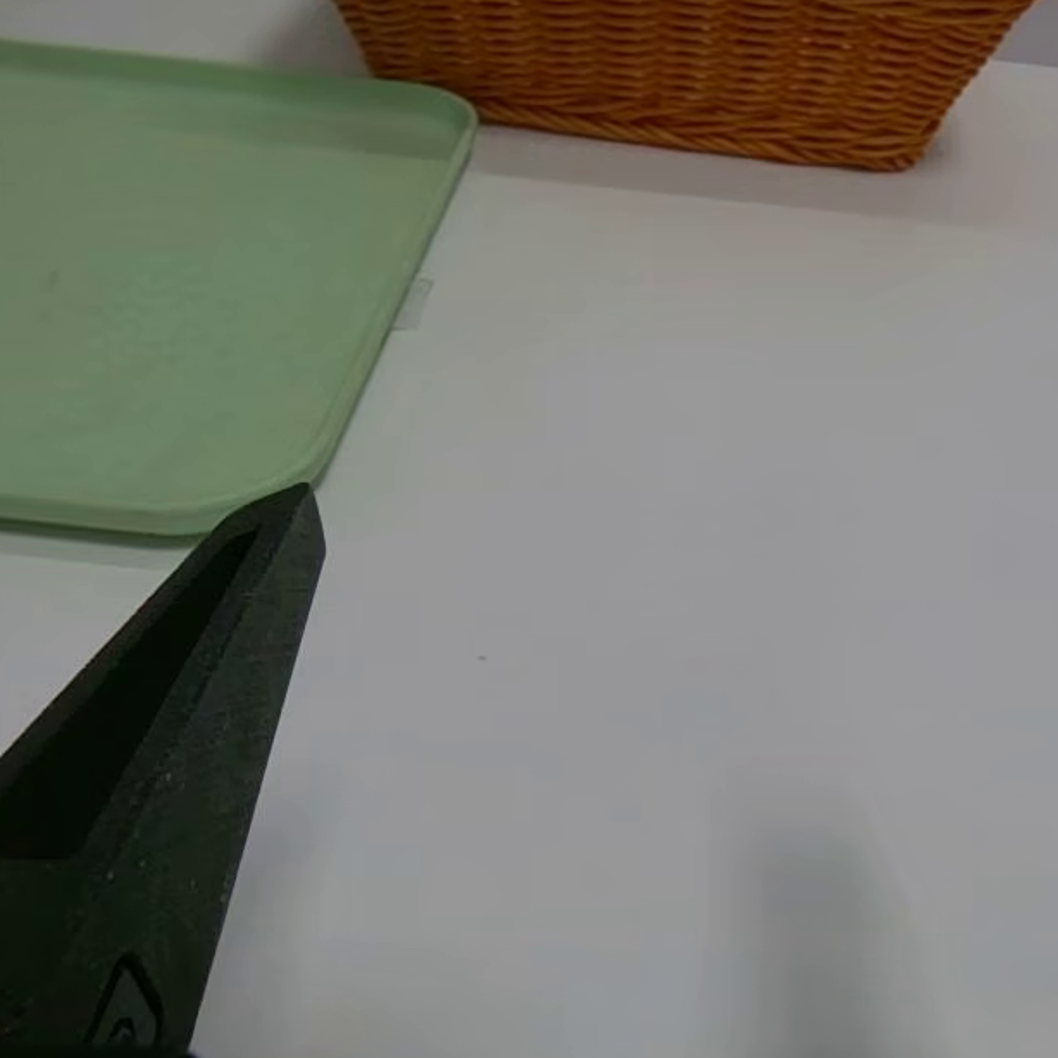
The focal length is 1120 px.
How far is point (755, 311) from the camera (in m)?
0.36
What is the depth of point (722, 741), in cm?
23.3
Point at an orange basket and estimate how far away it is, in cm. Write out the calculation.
Location: (691, 33)
Opposite edges: (362, 56), (991, 56)
Span in the image = 991 - 362 = 629 px
Actual span ≈ 24.0 cm
Distance from the camera = focal length × actual span / span in the image = 1120 × 24.0 / 629 = 42.7 cm
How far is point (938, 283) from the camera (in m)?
0.39
